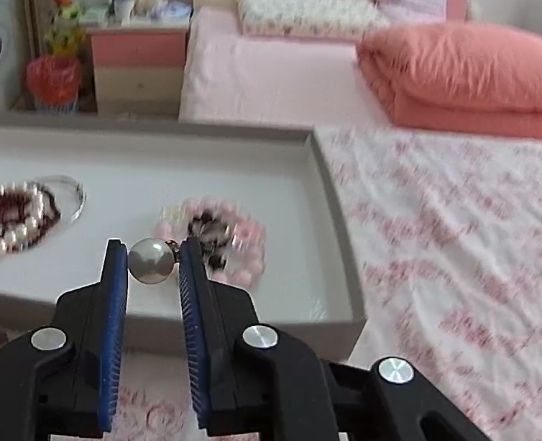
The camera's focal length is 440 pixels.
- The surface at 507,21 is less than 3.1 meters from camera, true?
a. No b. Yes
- b
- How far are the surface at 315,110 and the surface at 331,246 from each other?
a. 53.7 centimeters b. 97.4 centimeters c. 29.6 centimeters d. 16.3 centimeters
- b
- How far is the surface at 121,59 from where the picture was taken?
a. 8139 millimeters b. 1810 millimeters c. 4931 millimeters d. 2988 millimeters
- b
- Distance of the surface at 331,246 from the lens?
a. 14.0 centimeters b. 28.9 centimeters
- b
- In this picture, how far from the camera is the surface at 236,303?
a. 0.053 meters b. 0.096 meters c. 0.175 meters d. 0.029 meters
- b
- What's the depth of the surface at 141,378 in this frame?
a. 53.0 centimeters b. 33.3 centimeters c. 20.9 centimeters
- c
